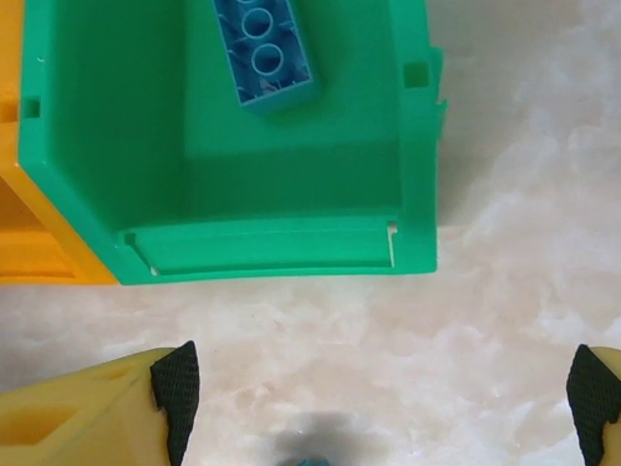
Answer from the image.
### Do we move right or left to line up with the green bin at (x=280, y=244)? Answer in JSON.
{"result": "left"}

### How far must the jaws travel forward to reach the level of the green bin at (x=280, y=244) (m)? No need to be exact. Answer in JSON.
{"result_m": 0.08}

